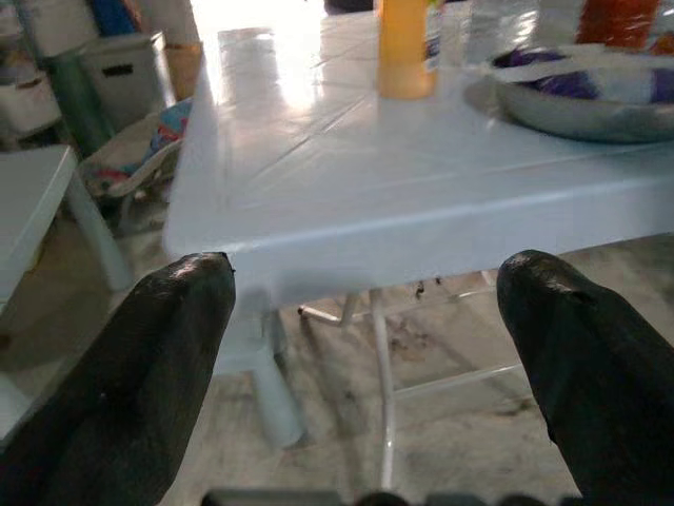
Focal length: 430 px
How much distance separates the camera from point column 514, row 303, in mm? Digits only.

94

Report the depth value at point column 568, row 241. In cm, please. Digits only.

23.0

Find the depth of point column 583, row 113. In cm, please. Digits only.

26.5

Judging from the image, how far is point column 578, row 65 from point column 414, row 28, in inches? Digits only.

4.8

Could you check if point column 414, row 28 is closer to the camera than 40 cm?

yes

